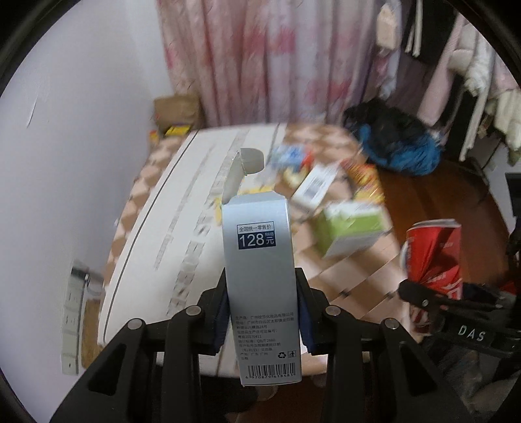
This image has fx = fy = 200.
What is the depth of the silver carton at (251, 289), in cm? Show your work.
Actual size ≈ 3.2 cm
Edge pixels: (227, 292), (296, 286)
Size in the image = sqrt((296 - 227)^2 + (292 - 286)^2) = 69 px
Depth = focal length * actual size / size in the image = 200 * 3.2 / 69 = 9.3 cm
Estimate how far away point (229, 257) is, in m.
0.090
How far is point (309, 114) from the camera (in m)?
1.011
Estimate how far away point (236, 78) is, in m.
0.794
